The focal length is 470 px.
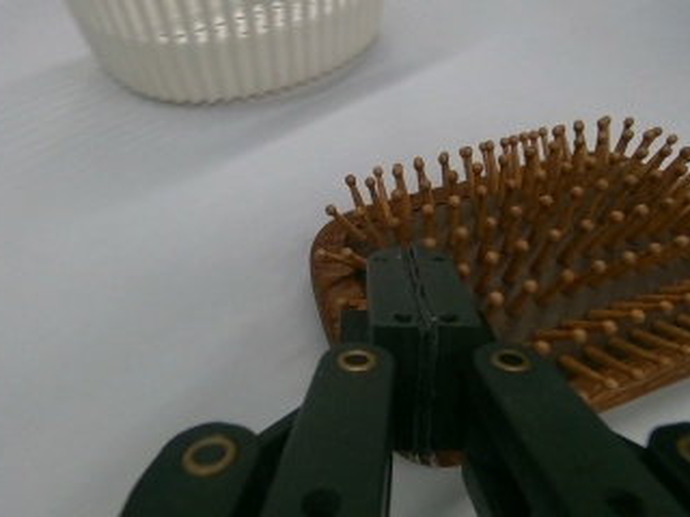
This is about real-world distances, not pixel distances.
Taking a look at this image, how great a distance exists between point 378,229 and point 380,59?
13.2 cm

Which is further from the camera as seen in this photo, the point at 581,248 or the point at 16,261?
the point at 16,261

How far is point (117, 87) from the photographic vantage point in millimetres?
222

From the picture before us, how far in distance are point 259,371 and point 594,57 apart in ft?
0.766

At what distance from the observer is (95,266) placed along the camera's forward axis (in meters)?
0.154

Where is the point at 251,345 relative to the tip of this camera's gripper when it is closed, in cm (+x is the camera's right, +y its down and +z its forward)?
(-4.1, 1.9, 2.4)

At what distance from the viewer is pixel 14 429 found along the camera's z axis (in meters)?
0.121

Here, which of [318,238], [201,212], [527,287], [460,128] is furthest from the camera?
[460,128]

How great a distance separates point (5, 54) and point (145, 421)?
0.225 meters

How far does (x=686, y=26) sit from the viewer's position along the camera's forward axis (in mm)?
261

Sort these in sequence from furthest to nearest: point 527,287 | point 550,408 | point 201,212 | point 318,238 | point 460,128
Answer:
point 460,128, point 201,212, point 318,238, point 527,287, point 550,408

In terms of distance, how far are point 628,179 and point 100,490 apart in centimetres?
16.6

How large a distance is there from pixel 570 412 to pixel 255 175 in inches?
5.82

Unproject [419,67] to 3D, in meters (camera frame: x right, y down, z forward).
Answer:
(0.037, -0.096, 0.233)

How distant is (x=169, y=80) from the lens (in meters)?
0.199

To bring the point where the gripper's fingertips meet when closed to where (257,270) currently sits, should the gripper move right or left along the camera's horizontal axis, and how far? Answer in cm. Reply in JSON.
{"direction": "left", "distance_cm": 4.2}

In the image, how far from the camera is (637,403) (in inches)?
4.22

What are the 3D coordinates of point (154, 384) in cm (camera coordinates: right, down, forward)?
(-5.2, 3.4, 12.8)

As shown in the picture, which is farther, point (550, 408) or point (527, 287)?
point (527, 287)

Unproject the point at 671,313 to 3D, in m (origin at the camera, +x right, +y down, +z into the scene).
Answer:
(0.081, 0.014, 0.112)

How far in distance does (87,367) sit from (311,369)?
6.3cm

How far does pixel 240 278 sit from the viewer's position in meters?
0.151

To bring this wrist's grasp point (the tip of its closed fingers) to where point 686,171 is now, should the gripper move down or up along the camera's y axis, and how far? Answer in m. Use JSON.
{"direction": "up", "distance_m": 0.032}

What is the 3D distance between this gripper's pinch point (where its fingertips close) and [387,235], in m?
0.036

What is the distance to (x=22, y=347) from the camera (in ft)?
0.445

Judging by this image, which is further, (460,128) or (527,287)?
(460,128)

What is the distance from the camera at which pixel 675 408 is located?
105 millimetres
